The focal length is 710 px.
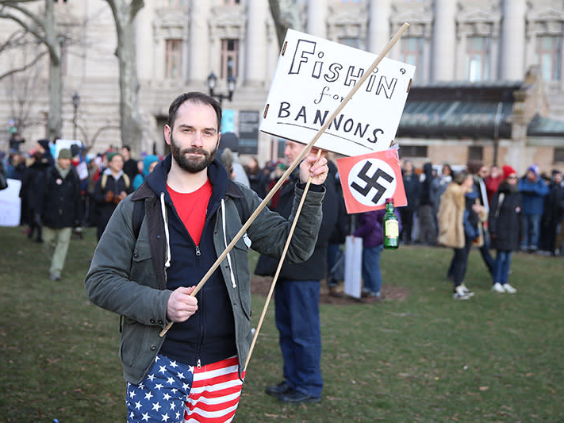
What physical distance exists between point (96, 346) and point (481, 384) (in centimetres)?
372

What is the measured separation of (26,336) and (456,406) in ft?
14.0

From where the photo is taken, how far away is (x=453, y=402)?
5908 mm

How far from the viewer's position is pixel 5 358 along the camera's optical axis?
21.0 ft

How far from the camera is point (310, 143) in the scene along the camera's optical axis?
3002 mm

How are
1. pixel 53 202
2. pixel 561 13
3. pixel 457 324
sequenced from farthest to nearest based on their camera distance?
pixel 561 13
pixel 53 202
pixel 457 324

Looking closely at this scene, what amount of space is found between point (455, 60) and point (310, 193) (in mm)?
46287

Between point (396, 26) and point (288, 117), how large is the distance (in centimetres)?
4602

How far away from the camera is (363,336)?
8.05 m

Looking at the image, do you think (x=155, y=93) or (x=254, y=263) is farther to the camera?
(x=155, y=93)

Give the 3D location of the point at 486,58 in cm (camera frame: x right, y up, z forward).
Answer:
(1358, 1016, 4691)

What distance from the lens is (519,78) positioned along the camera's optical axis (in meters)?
45.1

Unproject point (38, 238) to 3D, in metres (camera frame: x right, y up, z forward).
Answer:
(-5.15, -0.57, 14.96)

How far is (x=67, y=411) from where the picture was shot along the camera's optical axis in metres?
5.24

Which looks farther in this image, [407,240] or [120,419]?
[407,240]

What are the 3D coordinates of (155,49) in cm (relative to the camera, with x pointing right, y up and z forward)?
(-915, 1167, 5102)

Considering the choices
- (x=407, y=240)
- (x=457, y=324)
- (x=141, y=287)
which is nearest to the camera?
(x=141, y=287)

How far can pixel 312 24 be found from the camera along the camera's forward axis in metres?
48.2

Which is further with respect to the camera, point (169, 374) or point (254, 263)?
point (254, 263)

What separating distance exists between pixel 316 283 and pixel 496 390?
195 cm

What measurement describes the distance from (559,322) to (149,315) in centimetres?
761

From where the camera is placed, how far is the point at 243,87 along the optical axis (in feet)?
161

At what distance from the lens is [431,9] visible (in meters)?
47.7
